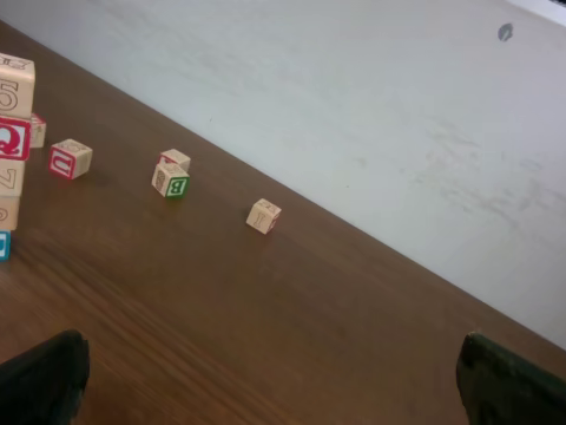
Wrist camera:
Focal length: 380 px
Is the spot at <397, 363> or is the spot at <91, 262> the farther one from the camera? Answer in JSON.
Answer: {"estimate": "spot at <397, 363>"}
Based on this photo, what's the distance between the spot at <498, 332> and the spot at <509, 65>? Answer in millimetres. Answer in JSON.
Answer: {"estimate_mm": 365}
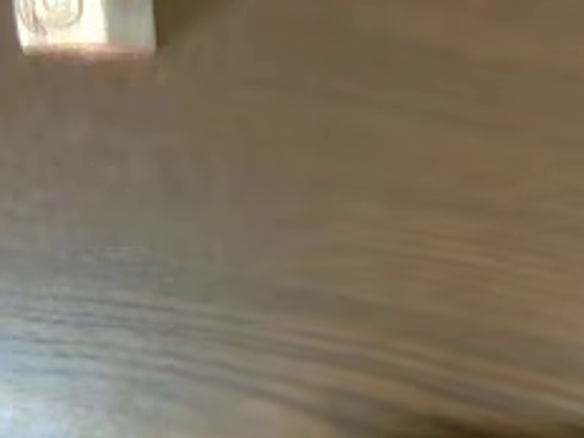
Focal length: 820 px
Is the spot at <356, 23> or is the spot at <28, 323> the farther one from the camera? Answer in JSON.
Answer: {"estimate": "spot at <28, 323>"}
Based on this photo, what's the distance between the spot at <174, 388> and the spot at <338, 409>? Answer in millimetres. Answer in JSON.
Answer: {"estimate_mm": 61}
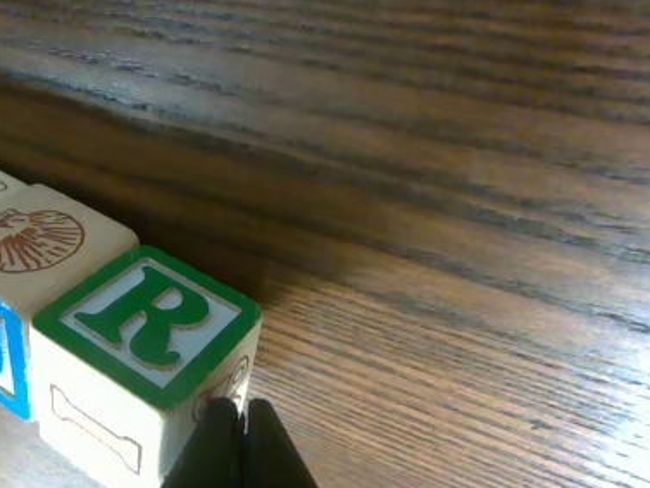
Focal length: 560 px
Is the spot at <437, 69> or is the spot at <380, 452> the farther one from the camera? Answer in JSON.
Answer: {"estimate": "spot at <380, 452>"}
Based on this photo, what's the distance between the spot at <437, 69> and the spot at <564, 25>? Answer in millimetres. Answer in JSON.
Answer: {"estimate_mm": 15}
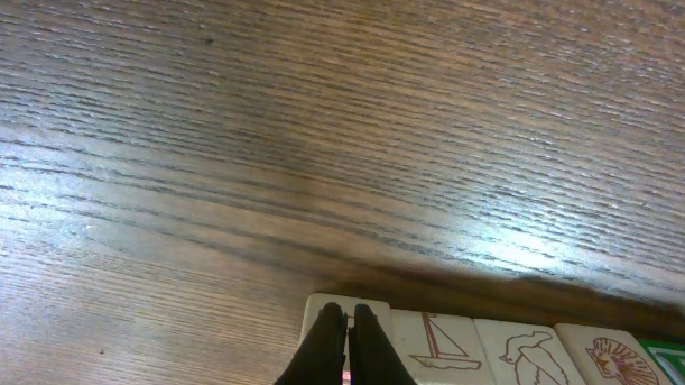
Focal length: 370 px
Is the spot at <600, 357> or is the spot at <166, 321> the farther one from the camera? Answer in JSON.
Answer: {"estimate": "spot at <166, 321>"}
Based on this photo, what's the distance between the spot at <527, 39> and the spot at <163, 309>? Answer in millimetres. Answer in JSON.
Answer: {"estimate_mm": 148}
